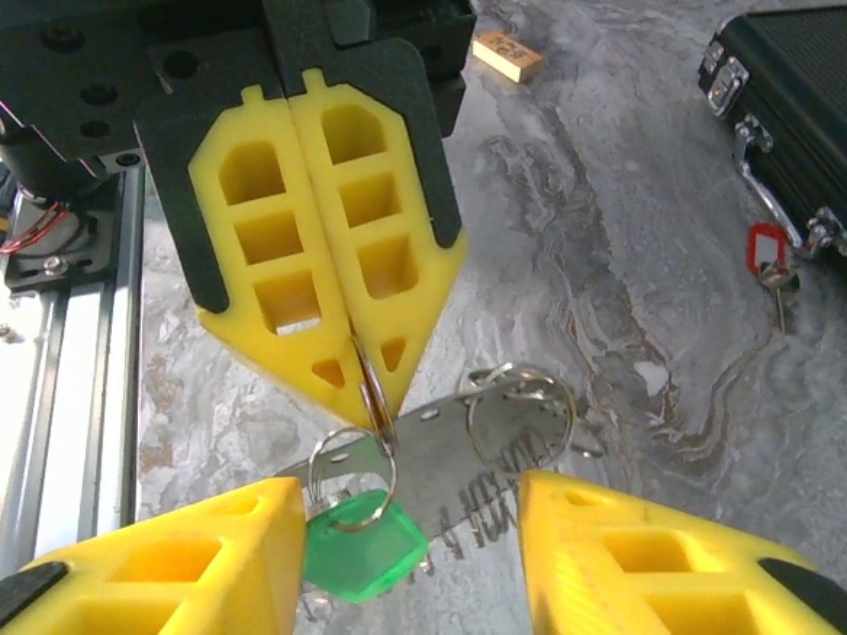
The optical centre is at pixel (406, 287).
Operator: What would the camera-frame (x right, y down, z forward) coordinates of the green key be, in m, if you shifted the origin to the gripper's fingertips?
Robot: (-0.010, 0.014, 0.007)
